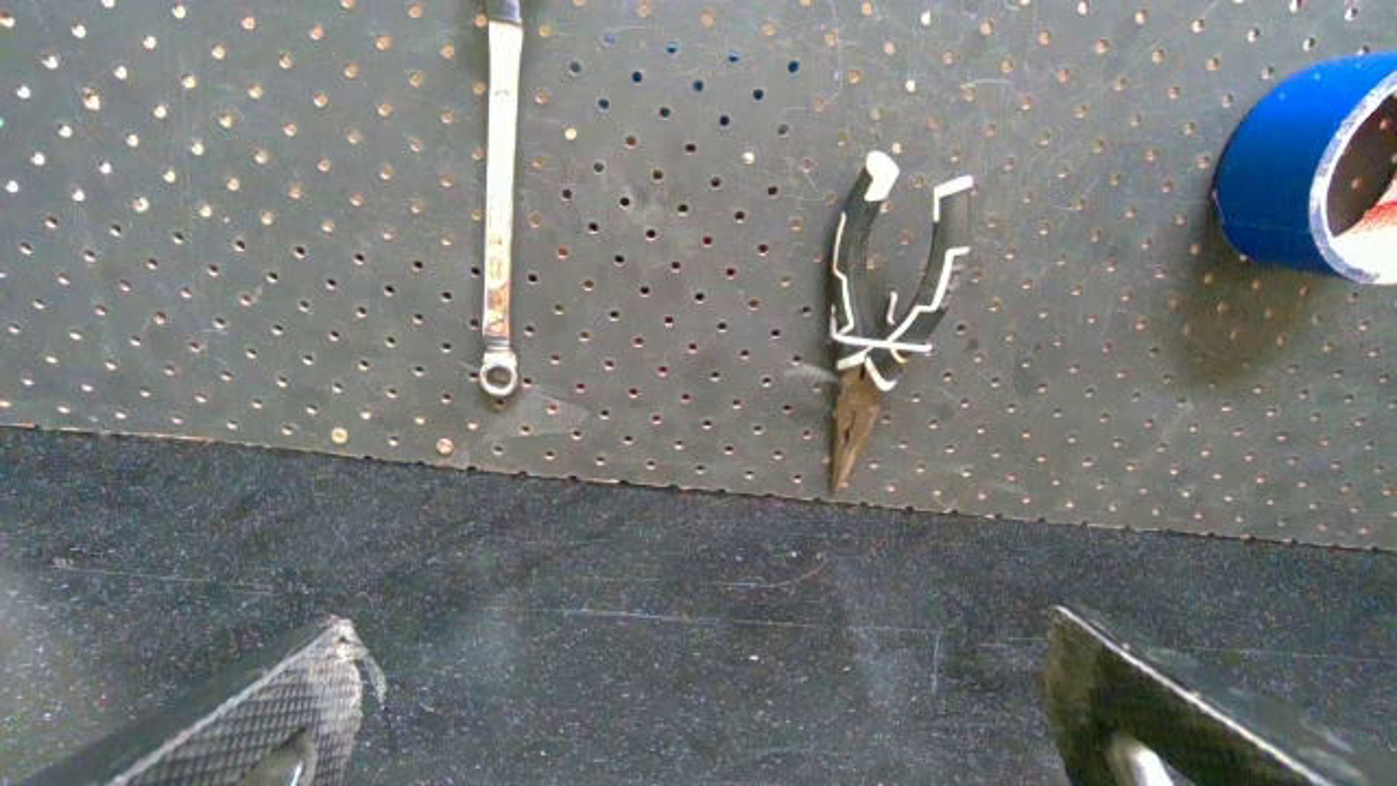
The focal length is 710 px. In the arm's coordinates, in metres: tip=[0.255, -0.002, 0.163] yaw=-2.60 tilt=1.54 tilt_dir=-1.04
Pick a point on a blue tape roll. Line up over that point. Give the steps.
Blue tape roll: pixel (1293, 140)
Going straight down, the gripper lands: below the image
Error right in the image ≈ 0.228 m
Error up in the image ≈ 0.250 m
Image right, in the arm's axes = (cos(yaw), sin(yaw)) = (cos(-2.60), sin(-2.60)) = (-0.857, -0.516)
Image up, in the arm's axes = (-sin(yaw), cos(yaw)) = (0.516, -0.857)
Move = error right * image right + error up * image up = 0.228 * (-0.857, -0.516) + 0.250 * (0.516, -0.857) = (-0.066, -0.332) m
Goal = tip + move = (0.255, -0.002) + (-0.066, -0.332) = (0.189, -0.334) m
Length of the move = sqrt((-0.066)^2 + (-0.332)^2) = 0.338 m
Lined up to begin with (within 0.02 m)? 0.338 >= 0.02, so no
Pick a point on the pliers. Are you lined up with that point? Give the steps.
Pliers: pixel (876, 337)
Going straight down, the gripper lands: below the image
Error right in the image ≈ 0.084 m
Error up in the image ≈ 0.245 m
Image right, in the arm's axes = (cos(yaw), sin(yaw)) = (cos(-2.60), sin(-2.60)) = (-0.857, -0.516)
Image up, in the arm's axes = (-sin(yaw), cos(yaw)) = (0.516, -0.857)
Move = error right * image right + error up * image up = 0.084 * (-0.857, -0.516) + 0.245 * (0.516, -0.857) = (0.054, -0.253) m
Goal = tip + move = (0.255, -0.002) + (0.054, -0.253) = (0.309, -0.255) m
Length of the move = sqrt(0.054^2 + (-0.253)^2) = 0.259 m
Lined up (within 0.02 m)? 0.259 >= 0.02, so no
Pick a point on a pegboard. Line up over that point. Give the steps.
Pegboard: pixel (245, 138)
Going straight down, the gripper lands: below the image
Error right in the image ≈ -0.205 m
Error up in the image ≈ 0.237 m
Image right, in the arm's axes = (cos(yaw), sin(yaw)) = (cos(-2.60), sin(-2.60)) = (-0.857, -0.516)
Image up, in the arm's axes = (-sin(yaw), cos(yaw)) = (0.516, -0.857)
Move = error right * image right + error up * image up = -0.205 * (-0.857, -0.516) + 0.237 * (0.516, -0.857) = (0.298, -0.097) m
Goal = tip + move = (0.255, -0.002) + (0.298, -0.097) = (0.553, -0.099) m
Length of the move = sqrt(0.298^2 + (-0.097)^2) = 0.313 m
Lined up to begin with (within 0.02 m)? 0.313 >= 0.02, so no
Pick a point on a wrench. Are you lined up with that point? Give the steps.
Wrench: pixel (496, 197)
Going straight down, the gripper lands: below the image
Error right in the image ≈ -0.098 m
Error up in the image ≈ 0.243 m
Image right, in the arm's axes = (cos(yaw), sin(yaw)) = (cos(-2.60), sin(-2.60)) = (-0.857, -0.516)
Image up, in the arm's axes = (-sin(yaw), cos(yaw)) = (0.516, -0.857)
Move = error right * image right + error up * image up = -0.098 * (-0.857, -0.516) + 0.243 * (0.516, -0.857) = (0.209, -0.158) m
Goal = tip + move = (0.255, -0.002) + (0.209, -0.158) = (0.464, -0.160) m
Length of the move = sqrt(0.209^2 + (-0.158)^2) = 0.262 m
Lined up (within 0.02 m)? 0.262 >= 0.02, so no
